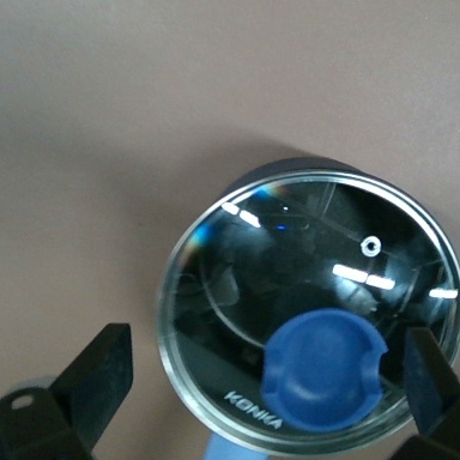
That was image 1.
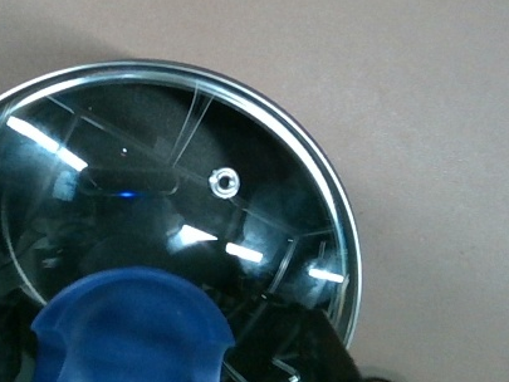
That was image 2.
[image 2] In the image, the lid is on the left.
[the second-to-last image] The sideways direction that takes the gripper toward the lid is right.
